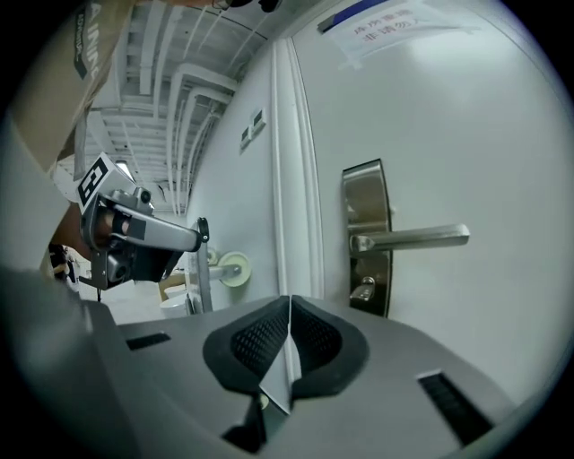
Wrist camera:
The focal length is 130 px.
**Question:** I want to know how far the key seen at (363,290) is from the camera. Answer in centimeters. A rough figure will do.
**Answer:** Roughly 19 centimeters

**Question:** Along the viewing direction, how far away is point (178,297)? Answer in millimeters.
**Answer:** Roughly 1650 millimeters

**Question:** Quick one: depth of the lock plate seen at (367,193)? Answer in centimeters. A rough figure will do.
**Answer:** Roughly 19 centimeters

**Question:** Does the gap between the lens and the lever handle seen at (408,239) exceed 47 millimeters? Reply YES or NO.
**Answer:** YES

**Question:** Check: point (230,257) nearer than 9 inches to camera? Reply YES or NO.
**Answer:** NO

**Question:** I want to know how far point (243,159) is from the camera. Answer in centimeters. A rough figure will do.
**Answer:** Roughly 55 centimeters

